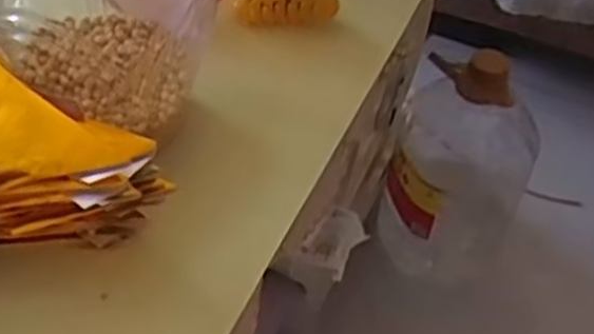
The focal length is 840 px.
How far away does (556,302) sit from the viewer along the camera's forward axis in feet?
3.914

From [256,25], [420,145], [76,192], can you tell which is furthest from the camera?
[420,145]

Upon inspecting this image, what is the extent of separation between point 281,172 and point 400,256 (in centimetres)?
55.1

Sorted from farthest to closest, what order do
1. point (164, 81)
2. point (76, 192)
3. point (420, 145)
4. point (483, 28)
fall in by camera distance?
point (483, 28), point (420, 145), point (164, 81), point (76, 192)

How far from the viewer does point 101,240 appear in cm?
54.0

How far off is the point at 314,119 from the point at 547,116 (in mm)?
860

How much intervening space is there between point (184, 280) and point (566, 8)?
0.920m

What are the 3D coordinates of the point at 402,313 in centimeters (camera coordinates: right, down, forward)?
(15.2, 21.3, 126.2)

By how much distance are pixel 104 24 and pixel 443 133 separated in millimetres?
666

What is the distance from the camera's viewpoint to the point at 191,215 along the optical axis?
22.38 inches

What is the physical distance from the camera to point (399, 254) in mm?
1132

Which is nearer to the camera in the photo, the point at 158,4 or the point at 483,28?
the point at 158,4

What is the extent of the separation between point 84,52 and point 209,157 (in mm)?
118

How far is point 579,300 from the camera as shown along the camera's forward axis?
1182mm

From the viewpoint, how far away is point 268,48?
26.60 inches

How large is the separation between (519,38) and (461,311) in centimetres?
49.4

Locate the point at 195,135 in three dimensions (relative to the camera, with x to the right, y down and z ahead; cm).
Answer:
(-7.3, -2.3, 60.0)

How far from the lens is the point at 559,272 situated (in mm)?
1157

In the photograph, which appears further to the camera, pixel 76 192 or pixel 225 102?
pixel 225 102

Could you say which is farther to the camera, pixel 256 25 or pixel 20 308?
pixel 256 25

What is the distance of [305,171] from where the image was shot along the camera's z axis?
61.7 cm

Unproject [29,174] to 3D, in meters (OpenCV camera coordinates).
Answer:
(-0.157, 0.004, 0.483)

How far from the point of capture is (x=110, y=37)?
0.601 m
